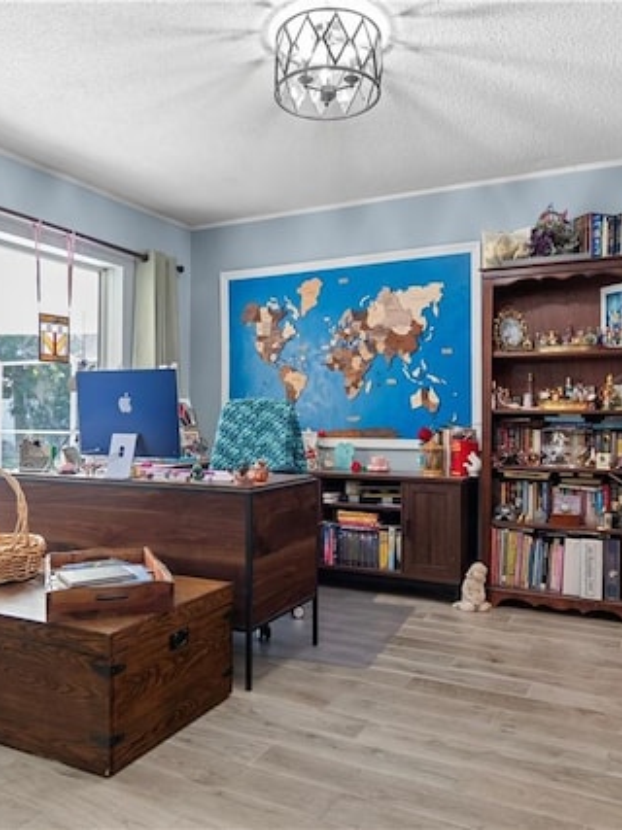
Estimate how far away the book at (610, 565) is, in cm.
363.7
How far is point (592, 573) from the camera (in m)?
3.672
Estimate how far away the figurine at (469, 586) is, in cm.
385.5
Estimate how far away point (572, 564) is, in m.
3.715
